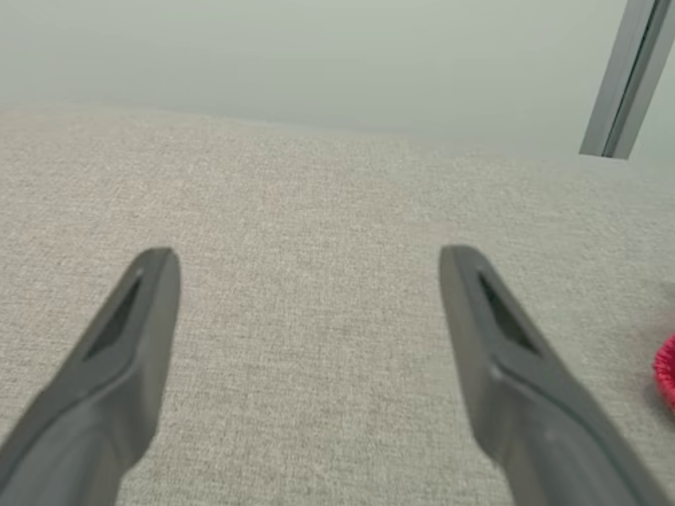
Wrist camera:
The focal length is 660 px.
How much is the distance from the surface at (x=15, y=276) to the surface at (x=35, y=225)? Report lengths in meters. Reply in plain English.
As the crow flies, the surface at (x=15, y=276) to the surface at (x=35, y=225) is 0.044 meters.
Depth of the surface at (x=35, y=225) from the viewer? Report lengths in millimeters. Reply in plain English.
From the lens, the surface at (x=35, y=225) is about 338 millimeters away.
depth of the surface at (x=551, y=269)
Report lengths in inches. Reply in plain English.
From where the picture was taken, the surface at (x=551, y=269) is about 13.3 inches away.
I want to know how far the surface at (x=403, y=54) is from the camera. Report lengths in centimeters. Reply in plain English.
The surface at (x=403, y=54) lies at roughly 70.7 centimeters from the camera.
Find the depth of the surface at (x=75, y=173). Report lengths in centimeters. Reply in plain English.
Measured from the camera, the surface at (x=75, y=173) is 39.0 centimeters away.
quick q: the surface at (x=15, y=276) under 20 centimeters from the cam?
No.
